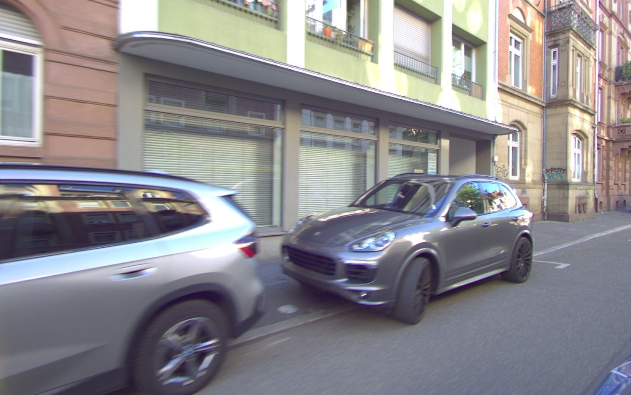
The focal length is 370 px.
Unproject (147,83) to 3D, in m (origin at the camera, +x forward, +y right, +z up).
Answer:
(5.91, -2.65, 1.73)

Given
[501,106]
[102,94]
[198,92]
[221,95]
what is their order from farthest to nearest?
[501,106] → [221,95] → [198,92] → [102,94]

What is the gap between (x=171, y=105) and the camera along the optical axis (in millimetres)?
6140

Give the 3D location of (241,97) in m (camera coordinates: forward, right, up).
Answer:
(7.39, -1.47, 1.90)

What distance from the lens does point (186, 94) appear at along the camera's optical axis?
22.1ft

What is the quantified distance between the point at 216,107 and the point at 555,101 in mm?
15682

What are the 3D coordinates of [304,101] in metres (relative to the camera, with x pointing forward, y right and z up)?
(7.83, -0.24, 1.94)

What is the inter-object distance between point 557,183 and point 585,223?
7.09 ft

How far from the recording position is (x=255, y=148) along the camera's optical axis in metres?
7.73

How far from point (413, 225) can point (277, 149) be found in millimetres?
4313

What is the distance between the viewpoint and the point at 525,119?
15.3 meters

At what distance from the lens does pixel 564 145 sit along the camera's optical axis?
1620cm

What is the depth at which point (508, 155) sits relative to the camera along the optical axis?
15.8 meters

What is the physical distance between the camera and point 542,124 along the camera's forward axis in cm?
1655

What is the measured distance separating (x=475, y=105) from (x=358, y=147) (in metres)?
5.34

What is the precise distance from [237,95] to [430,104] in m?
4.77

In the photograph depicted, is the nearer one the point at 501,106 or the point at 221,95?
the point at 221,95

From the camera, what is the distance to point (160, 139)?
6.53 m

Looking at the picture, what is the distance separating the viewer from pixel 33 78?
17.4 feet

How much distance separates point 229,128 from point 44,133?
2974 mm

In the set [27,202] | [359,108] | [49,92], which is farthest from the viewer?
[359,108]

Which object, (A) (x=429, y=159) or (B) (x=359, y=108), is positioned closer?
(B) (x=359, y=108)

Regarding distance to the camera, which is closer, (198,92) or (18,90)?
(18,90)
